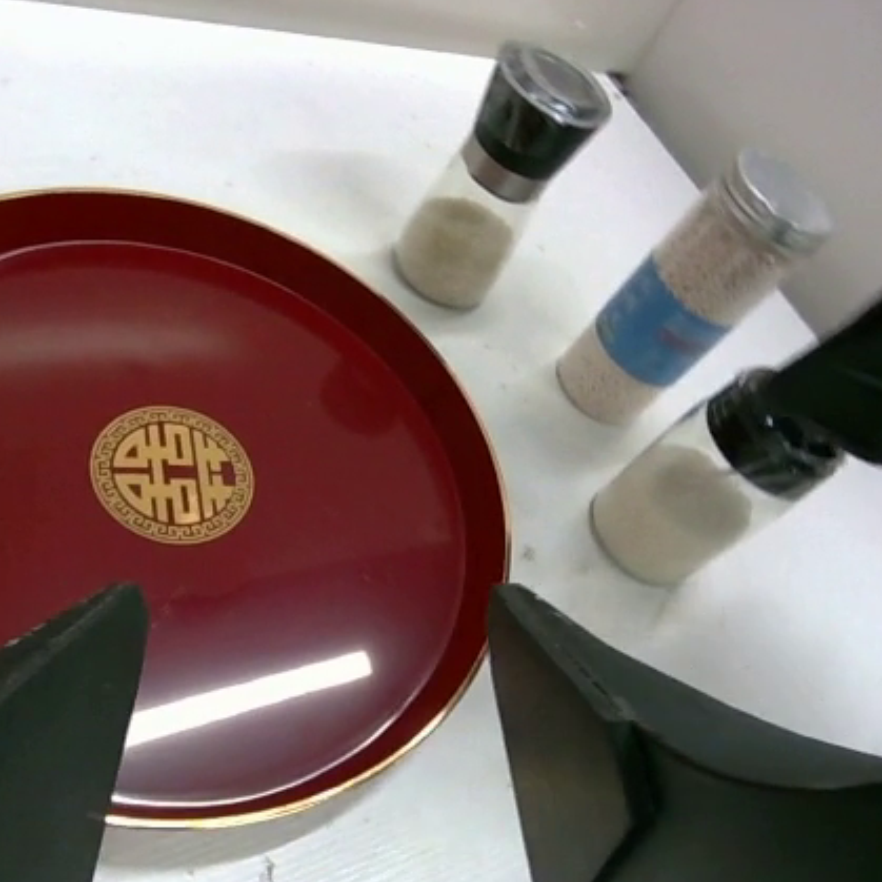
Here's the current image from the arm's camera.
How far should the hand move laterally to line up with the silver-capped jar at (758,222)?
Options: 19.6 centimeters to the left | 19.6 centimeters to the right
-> 19.6 centimeters to the right
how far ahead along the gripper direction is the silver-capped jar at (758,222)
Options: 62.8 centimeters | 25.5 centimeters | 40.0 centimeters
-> 25.5 centimeters
